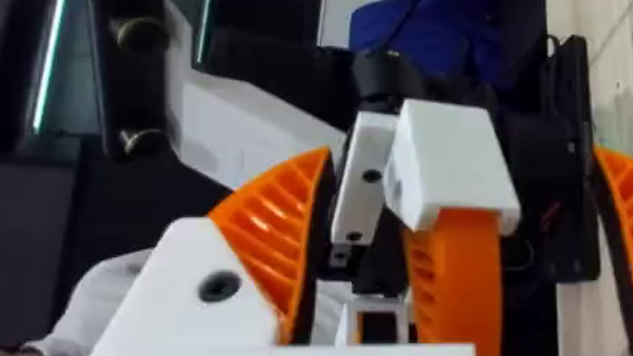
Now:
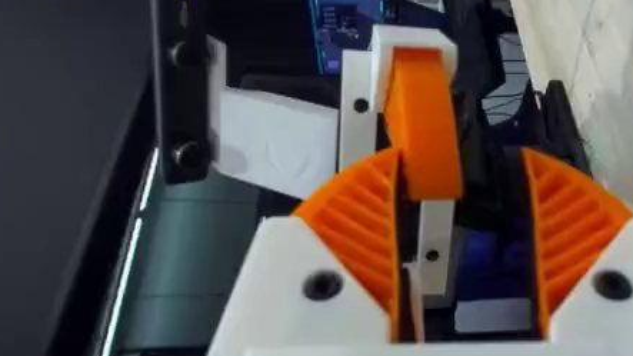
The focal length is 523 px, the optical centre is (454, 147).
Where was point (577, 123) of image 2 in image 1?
[592, 102]
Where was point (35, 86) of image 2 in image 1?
out of view
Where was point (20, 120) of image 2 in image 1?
out of view
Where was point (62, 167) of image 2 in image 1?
out of view
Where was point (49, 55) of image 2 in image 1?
out of view
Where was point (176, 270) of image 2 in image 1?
hidden
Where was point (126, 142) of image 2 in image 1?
out of view
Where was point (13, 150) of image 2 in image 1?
out of view
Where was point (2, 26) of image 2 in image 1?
out of view
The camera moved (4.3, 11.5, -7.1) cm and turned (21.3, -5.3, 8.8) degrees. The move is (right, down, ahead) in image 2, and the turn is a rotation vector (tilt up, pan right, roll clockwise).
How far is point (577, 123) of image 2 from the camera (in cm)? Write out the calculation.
Same point in image 1: (592, 102)
Lens distortion: small
Without the rotation = (592, 102) rotated by (-21.3, 5.3, -8.8) degrees = (657, 275)
Shift in y = 275 − 123 = 152 px
Pixels from centre = 275 − 147 = 128 px
Depth = (focal length × move down − pixels from centre × move ahead) / shift = (523 × 11.5 − 128 × (-7.1)) / 152 = (6014.5 − (-908.8)) / 152 = 6923.3 / 152 = 45.5 cm
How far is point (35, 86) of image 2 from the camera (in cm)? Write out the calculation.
Same point in image 1: out of view, so can't triangulate
Depth ≈ 251.4 cm
